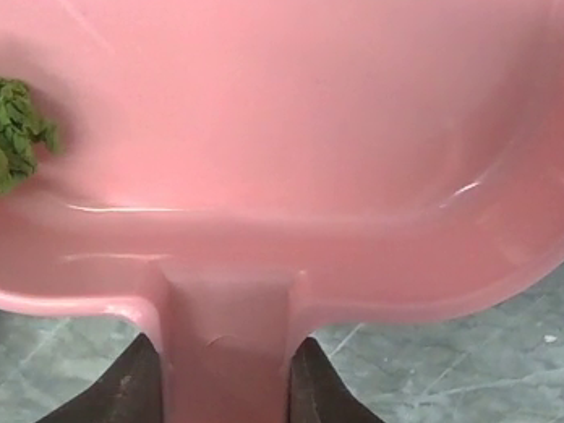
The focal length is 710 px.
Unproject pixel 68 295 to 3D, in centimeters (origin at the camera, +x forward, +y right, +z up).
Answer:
(12.5, -3.9, -1.5)

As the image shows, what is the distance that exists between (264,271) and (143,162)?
3.5cm

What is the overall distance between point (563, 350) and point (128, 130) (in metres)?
0.176

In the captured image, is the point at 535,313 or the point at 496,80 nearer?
the point at 496,80

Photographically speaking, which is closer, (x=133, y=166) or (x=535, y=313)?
(x=133, y=166)

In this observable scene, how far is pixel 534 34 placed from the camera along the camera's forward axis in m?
0.136

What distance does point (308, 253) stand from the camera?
14.0 cm

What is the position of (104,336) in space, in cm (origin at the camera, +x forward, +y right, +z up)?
(24.4, -6.3, -4.4)

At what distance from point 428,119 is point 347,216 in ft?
0.084

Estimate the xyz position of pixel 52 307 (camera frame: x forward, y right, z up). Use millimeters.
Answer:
(124, -41, -17)

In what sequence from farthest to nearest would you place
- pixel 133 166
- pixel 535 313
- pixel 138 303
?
pixel 535 313 > pixel 133 166 > pixel 138 303

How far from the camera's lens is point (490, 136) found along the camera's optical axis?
143 millimetres

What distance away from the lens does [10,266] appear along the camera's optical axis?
0.129 meters

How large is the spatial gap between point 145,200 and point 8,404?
14.6 cm

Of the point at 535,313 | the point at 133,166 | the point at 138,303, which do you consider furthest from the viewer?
the point at 535,313

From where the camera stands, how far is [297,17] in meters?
0.136

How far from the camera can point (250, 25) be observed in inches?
5.37

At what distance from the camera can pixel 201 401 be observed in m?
0.133

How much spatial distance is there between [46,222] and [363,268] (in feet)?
0.213

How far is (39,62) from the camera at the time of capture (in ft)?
0.451

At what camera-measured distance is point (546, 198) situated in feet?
0.429

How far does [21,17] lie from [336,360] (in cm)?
15.8
